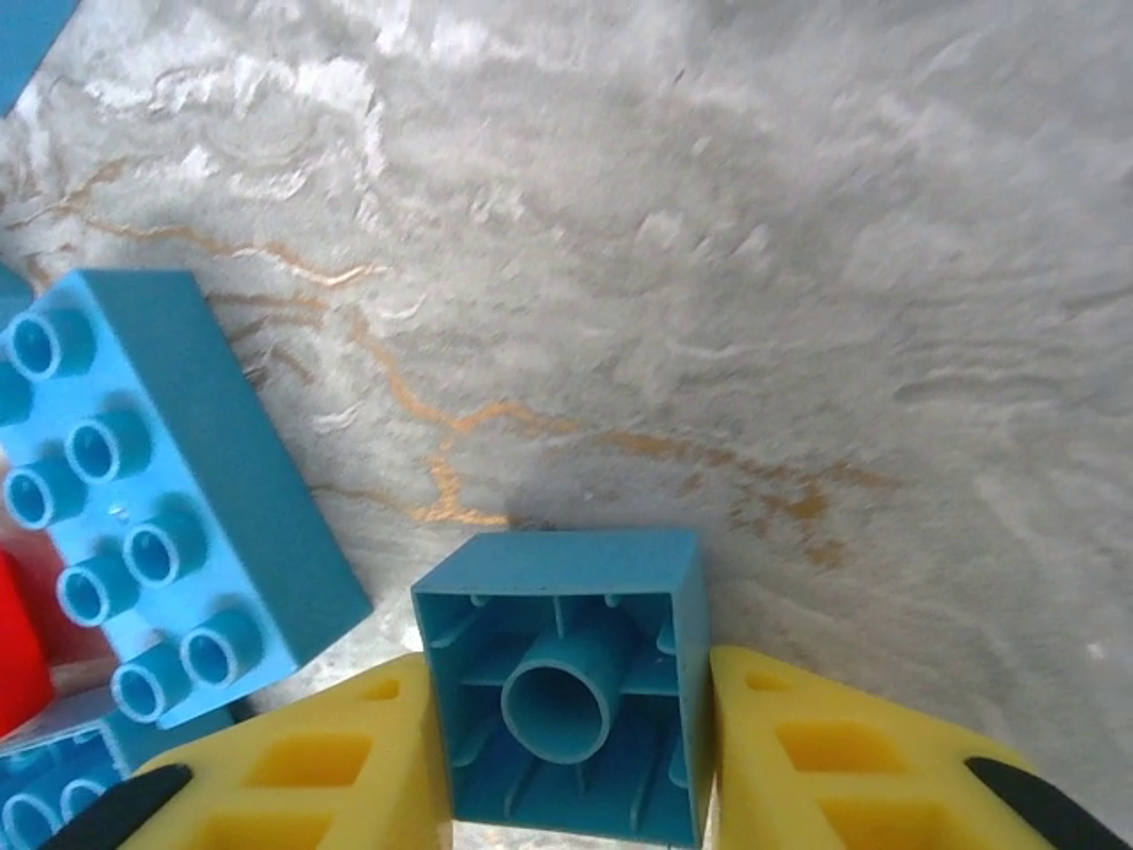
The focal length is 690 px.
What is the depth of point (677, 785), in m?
0.080
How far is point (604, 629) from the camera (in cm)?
8.6
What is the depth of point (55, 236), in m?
0.118
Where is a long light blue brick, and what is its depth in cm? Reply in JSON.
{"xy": [160, 496], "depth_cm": 9.7}
